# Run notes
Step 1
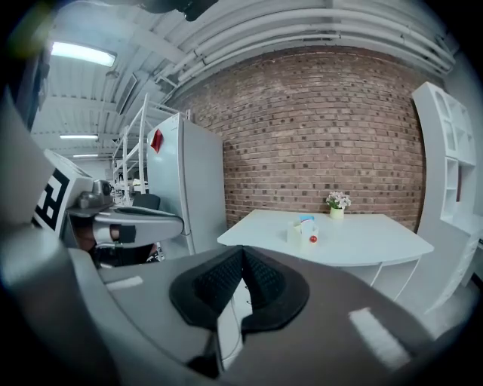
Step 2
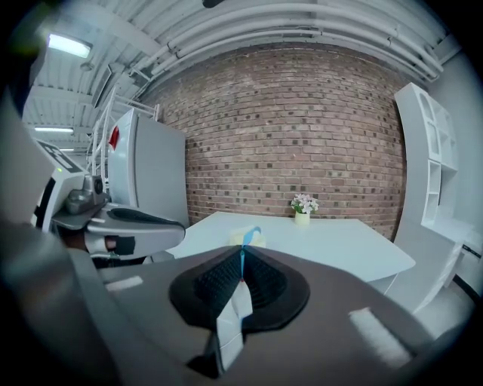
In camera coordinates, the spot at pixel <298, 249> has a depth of 17.6 inches.
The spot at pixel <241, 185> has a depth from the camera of 36.7 inches.
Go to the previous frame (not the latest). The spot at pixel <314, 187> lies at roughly 33.6 inches from the camera.
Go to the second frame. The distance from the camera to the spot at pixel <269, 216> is 34.1 inches.
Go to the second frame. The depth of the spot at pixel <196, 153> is 40.0 inches.
